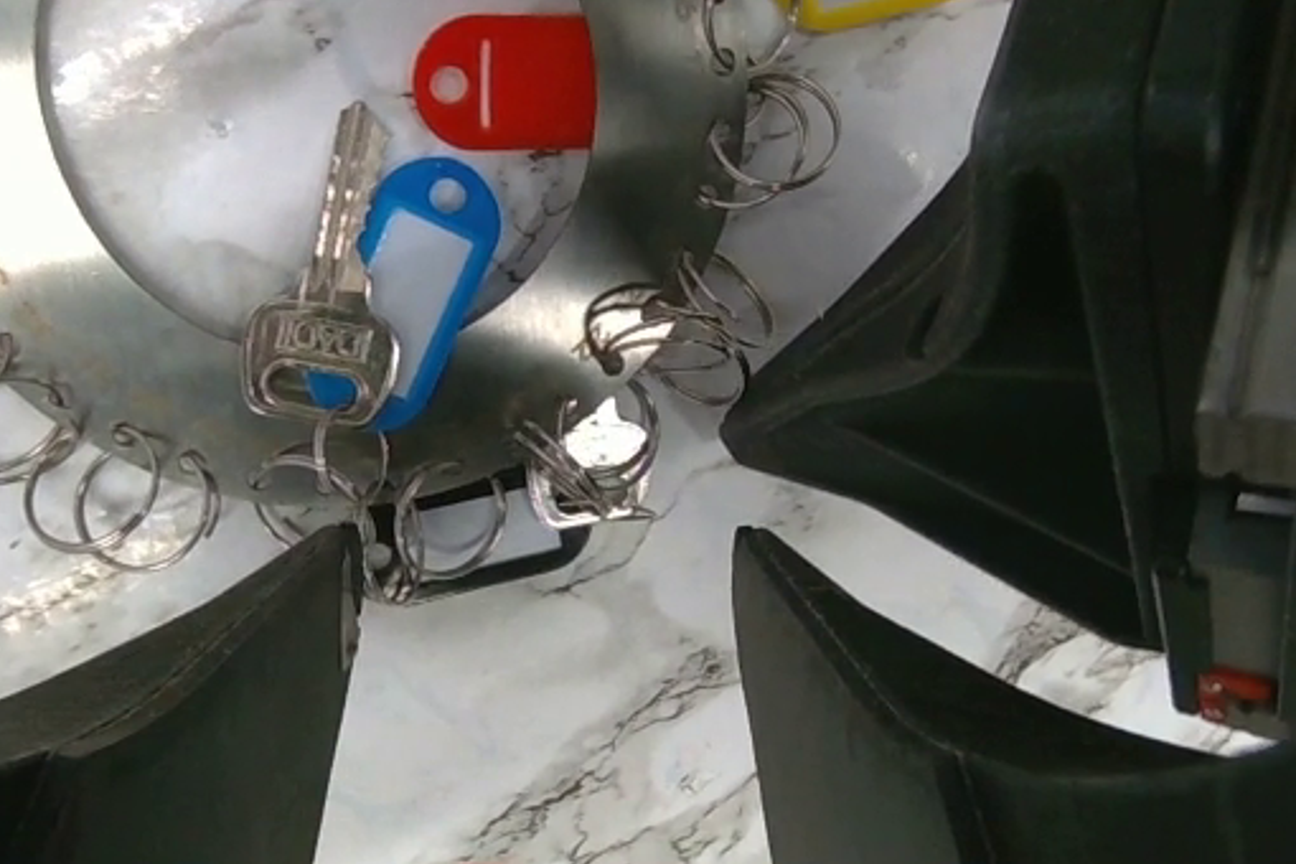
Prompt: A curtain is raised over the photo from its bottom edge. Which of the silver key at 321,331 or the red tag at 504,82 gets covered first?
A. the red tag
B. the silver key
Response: B

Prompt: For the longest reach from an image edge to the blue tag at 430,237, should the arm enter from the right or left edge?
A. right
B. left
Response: A

